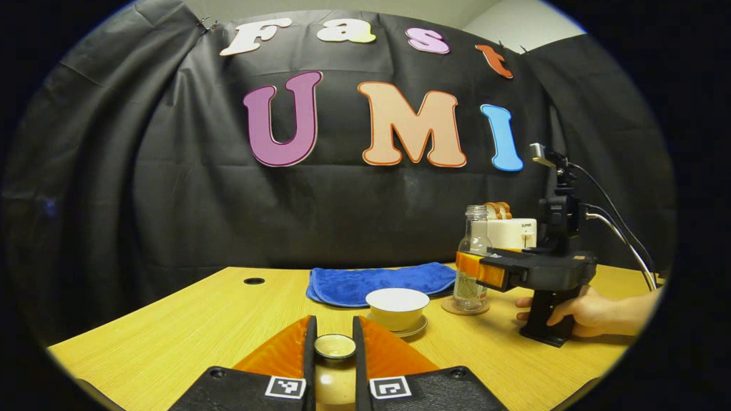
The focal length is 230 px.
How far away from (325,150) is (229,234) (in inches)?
15.71

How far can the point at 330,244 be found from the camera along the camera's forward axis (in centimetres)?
64.1

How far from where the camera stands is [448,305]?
0.35m

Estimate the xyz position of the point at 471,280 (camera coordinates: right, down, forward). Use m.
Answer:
(0.169, 0.128, 0.315)

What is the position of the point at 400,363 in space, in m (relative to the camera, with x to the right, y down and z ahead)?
(0.019, 0.082, 0.081)

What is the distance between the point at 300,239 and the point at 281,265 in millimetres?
110

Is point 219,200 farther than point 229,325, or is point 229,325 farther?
point 219,200

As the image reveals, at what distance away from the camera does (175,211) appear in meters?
0.51

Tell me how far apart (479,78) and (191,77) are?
1131mm

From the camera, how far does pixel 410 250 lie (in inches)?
26.46

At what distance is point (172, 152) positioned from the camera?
500 mm

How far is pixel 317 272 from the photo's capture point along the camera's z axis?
1.567 ft

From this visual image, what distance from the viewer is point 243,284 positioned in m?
0.45

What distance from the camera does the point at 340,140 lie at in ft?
2.07

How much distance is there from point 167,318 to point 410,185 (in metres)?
0.68

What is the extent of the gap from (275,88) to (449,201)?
681 mm

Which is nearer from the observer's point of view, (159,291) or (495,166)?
(159,291)

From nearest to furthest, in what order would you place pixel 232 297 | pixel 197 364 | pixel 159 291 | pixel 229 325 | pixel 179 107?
1. pixel 197 364
2. pixel 229 325
3. pixel 232 297
4. pixel 159 291
5. pixel 179 107

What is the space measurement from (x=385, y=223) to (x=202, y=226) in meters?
0.56

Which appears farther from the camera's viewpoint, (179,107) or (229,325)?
(179,107)

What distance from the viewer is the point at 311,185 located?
2.047ft

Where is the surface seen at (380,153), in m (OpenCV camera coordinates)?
(0.045, -0.170, 0.643)

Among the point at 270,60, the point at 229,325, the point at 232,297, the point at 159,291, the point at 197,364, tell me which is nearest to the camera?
the point at 197,364
